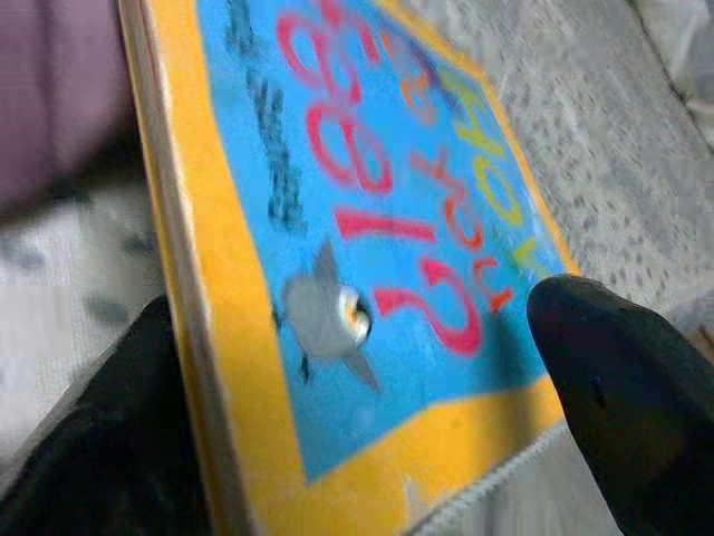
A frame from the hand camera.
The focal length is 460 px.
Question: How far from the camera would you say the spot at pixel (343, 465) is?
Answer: Close to 6.7 centimetres.

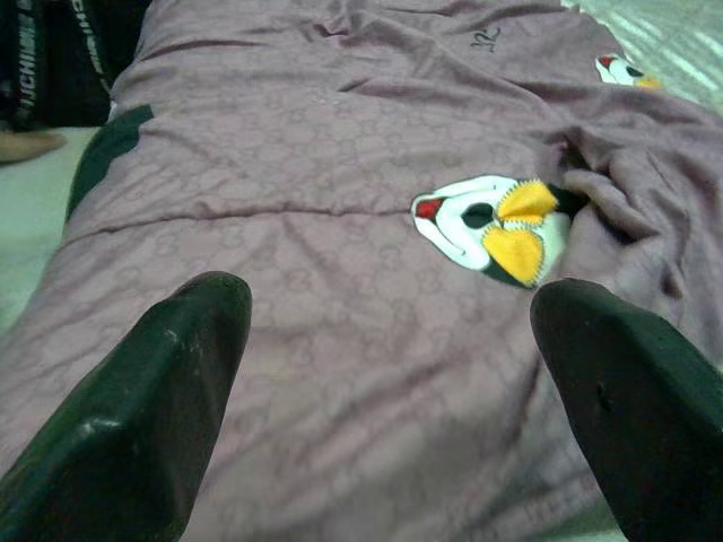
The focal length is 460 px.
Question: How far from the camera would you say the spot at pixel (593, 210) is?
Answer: Close to 22.6 centimetres.

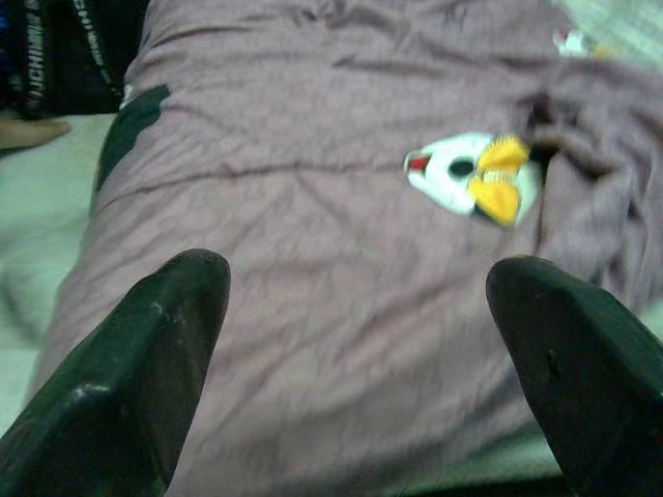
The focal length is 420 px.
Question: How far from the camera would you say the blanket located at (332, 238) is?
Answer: Close to 24.1 centimetres.

